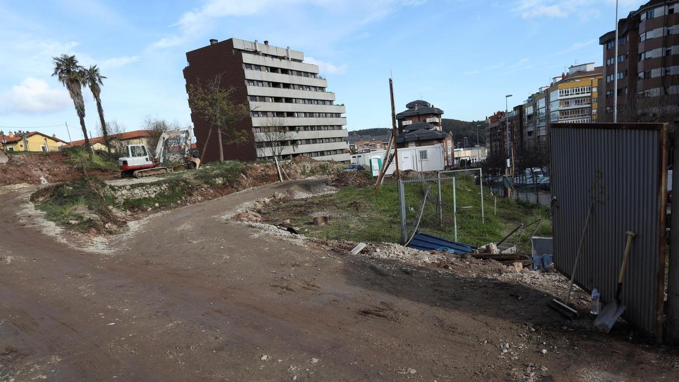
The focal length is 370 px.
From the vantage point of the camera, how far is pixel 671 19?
36500 millimetres

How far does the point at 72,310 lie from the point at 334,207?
46.9 ft

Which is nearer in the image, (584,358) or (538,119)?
(584,358)

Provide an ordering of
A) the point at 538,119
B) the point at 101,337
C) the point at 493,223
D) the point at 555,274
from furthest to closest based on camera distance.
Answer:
the point at 538,119, the point at 493,223, the point at 555,274, the point at 101,337

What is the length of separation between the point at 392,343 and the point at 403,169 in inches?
1597

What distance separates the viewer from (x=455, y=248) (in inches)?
448

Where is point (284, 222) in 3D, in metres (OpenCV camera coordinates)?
(-2.32, 1.33, 15.44)

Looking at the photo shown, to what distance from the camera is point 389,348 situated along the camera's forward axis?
490cm

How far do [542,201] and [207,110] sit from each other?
33.9 meters

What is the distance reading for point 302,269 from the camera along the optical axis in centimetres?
853

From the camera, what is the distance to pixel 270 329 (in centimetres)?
550

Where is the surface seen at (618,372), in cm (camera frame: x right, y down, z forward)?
(307, 199, 405)

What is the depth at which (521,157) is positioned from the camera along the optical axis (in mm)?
41531

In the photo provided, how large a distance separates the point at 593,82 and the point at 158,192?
7112 cm

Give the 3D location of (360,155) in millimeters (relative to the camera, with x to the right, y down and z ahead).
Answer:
(3147, -5432, 56031)

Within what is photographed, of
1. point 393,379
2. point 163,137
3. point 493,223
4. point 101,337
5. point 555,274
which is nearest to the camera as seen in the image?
point 393,379

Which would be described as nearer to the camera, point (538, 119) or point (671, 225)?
point (671, 225)

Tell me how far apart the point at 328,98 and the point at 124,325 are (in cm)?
7341

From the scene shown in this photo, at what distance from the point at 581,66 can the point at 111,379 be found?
90.0 meters

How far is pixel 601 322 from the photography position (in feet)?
16.0

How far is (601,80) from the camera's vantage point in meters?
49.0

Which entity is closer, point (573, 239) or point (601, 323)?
point (601, 323)

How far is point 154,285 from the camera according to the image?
768 cm
